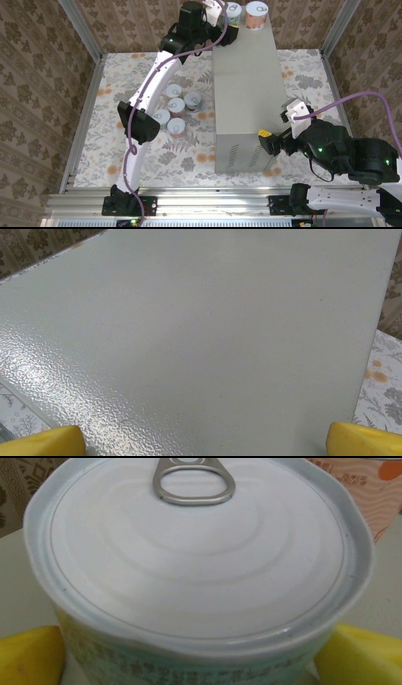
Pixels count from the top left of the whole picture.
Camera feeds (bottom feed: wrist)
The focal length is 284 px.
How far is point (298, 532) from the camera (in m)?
0.060
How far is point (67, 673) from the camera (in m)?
0.093
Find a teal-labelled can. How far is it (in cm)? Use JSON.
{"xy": [194, 556], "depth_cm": 5.3}
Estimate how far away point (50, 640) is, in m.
0.086
